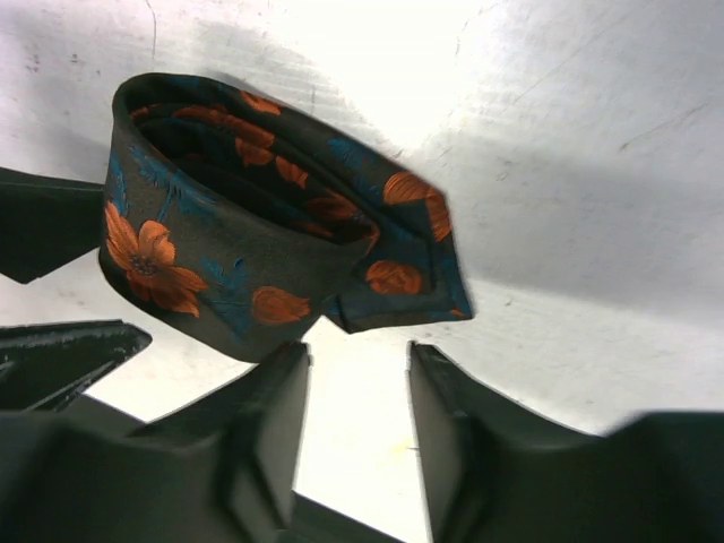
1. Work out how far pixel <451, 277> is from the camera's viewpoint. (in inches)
The depth is 6.9 in.
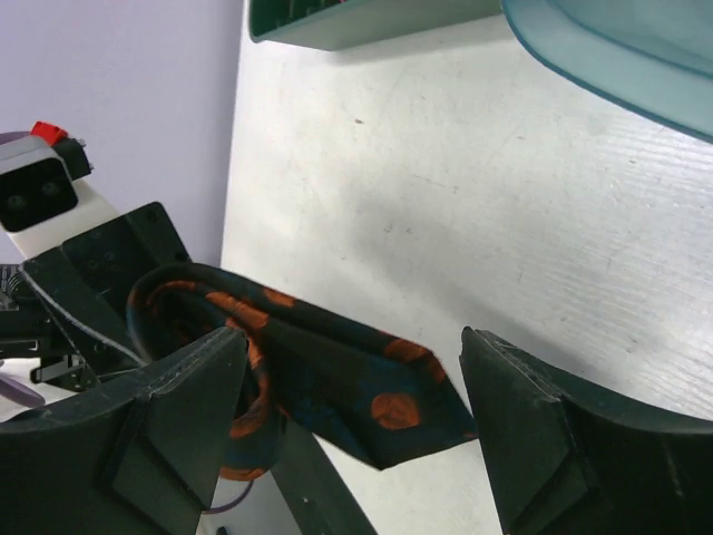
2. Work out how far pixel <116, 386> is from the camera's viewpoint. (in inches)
The depth is 3.6 in.
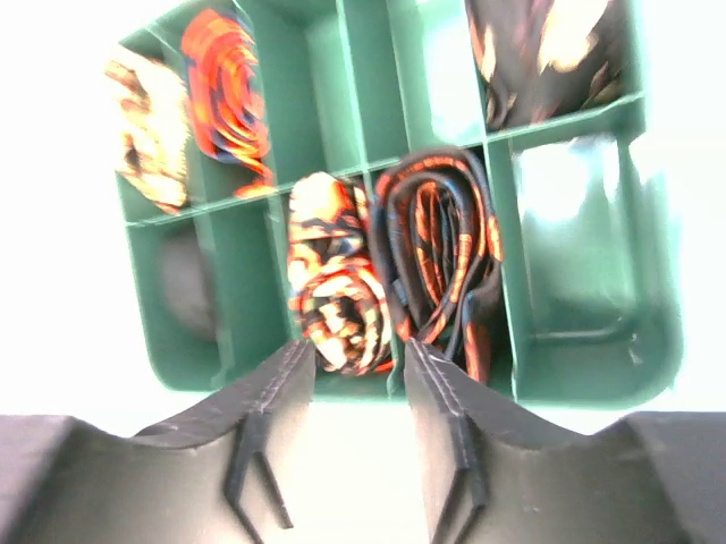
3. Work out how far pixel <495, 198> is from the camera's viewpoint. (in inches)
The depth is 8.2 in.
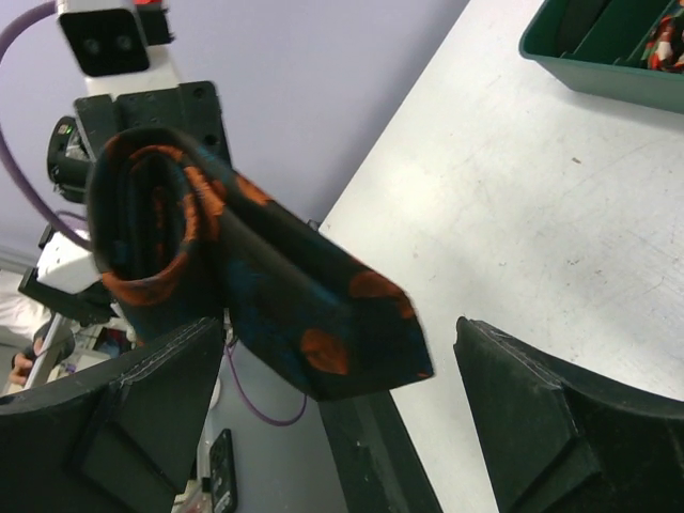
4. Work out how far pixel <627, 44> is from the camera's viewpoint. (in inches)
The depth is 15.8 in.
